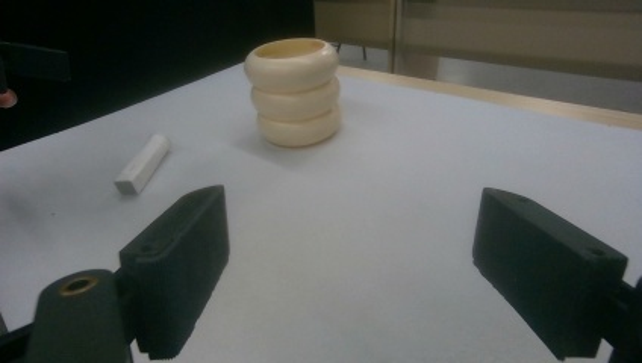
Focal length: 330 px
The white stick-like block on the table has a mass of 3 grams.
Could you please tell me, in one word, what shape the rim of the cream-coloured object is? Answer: Round
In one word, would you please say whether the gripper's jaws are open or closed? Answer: Open
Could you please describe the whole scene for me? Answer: Two dark gripper fingers reach over a pale tabletop, where a cream object with stacked ring-like bulges stands near a small white stick-like block. Behind the table there is a dark area on the left and beige panels on the right.
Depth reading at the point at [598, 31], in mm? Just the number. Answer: 1349
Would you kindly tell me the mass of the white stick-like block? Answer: The white stick-like block has a mass of 3 grams.
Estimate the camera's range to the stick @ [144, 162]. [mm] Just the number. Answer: 346
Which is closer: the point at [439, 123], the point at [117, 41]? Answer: point at [439, 123]
